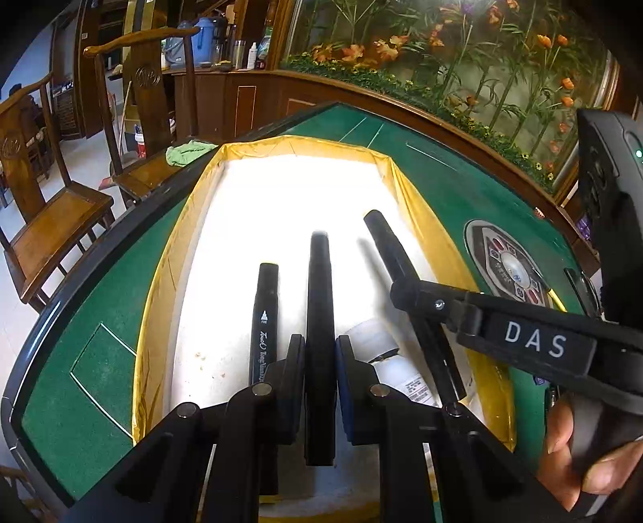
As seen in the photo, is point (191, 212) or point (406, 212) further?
point (406, 212)

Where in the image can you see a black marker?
(320,290)

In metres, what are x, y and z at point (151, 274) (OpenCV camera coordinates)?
(-0.121, -0.002, 0.150)

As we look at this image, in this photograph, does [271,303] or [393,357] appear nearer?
[393,357]

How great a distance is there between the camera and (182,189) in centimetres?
19.7

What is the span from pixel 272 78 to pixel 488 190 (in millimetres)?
1219

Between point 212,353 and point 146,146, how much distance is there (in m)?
0.920

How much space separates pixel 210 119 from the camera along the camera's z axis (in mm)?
1122

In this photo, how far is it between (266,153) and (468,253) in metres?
0.251

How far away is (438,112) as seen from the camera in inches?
36.70

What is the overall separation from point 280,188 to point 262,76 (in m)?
1.285

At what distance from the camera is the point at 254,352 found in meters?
0.124

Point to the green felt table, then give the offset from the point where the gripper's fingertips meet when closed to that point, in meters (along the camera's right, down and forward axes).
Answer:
[442, 189], offset (0.198, -0.173, 0.206)

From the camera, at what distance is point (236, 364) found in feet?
0.398

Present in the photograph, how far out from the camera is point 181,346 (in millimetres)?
119

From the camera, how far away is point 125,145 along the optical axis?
1.408 metres

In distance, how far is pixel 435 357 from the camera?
0.122 m

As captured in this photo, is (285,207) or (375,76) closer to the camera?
(285,207)

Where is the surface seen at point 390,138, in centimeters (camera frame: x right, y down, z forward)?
(15.2, -28.9, 43.7)
